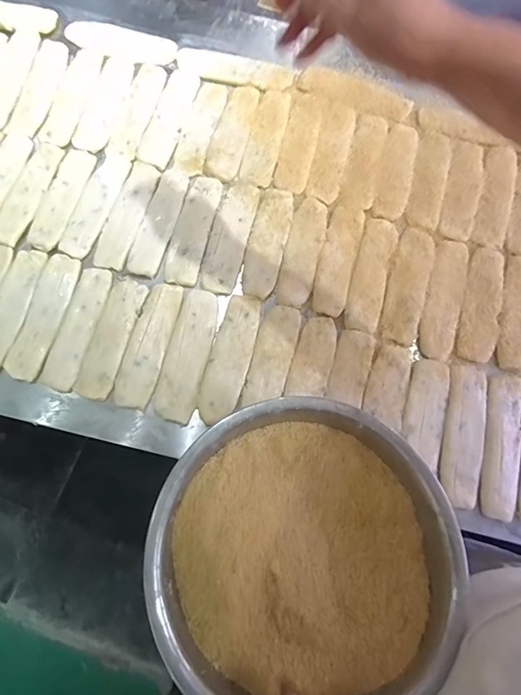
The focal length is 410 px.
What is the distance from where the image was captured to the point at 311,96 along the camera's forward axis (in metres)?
0.710

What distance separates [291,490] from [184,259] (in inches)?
14.46

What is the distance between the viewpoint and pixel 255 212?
0.647 meters

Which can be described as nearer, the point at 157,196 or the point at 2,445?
the point at 157,196

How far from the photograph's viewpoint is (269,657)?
0.420 meters

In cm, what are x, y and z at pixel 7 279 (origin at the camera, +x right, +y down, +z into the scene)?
(-37.2, -10.0, 59.8)

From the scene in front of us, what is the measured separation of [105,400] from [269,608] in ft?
1.081

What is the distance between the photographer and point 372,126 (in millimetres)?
699

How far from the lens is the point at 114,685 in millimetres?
1070

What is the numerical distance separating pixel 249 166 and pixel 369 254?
24.5 centimetres

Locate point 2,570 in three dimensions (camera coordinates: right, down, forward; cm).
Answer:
(-79.8, 68.9, 125.9)

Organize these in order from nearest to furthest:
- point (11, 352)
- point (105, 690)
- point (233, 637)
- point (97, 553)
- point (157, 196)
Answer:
point (233, 637) → point (11, 352) → point (157, 196) → point (105, 690) → point (97, 553)

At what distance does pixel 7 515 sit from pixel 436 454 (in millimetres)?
1322

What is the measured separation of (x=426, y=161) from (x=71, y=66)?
63.7cm

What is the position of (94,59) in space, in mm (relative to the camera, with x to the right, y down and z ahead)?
(-291, -505, 714)

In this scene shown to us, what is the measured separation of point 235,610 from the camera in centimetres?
42.2

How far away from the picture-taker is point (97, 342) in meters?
0.579

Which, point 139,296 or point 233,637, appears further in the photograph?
point 139,296

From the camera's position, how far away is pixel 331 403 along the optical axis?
49.5cm

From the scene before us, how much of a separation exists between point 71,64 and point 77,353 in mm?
525

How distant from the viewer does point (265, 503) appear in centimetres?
48.0

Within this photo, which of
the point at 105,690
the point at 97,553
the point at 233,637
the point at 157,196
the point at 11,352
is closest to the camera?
the point at 233,637

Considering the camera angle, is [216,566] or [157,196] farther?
[157,196]
